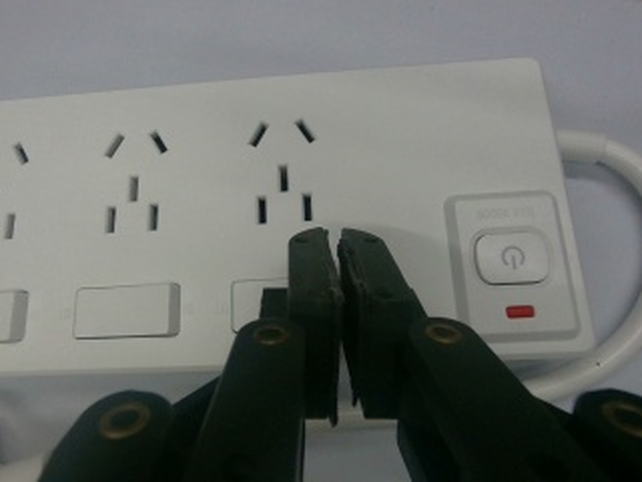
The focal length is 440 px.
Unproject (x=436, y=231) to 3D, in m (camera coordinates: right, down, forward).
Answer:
(0.030, -0.002, 0.118)

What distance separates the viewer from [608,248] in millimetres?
141

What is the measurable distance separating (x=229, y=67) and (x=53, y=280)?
9.7 centimetres

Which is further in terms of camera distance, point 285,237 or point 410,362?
point 285,237

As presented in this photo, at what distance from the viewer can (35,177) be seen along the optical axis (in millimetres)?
126

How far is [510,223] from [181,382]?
0.098 m

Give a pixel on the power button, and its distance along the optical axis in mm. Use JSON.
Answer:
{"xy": [512, 260], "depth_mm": 114}

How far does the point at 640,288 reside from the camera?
0.137 meters

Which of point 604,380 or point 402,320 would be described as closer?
point 402,320

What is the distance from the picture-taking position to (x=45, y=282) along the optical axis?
118 mm

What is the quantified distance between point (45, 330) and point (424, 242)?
10.6cm

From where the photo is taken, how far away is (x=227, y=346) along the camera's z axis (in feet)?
0.369

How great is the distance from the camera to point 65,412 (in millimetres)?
133

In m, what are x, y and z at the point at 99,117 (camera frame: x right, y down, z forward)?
(-0.069, -0.038, 0.130)

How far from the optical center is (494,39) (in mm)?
161

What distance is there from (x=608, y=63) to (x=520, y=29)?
3.2 centimetres

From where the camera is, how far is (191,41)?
0.542 ft
